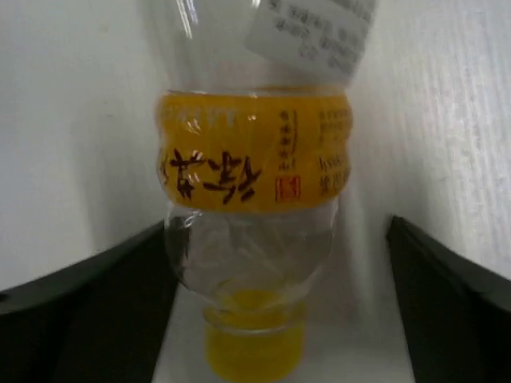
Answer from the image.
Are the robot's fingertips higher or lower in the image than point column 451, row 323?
Higher
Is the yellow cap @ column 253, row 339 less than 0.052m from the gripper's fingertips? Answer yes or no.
Yes
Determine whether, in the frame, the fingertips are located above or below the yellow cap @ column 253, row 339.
Above
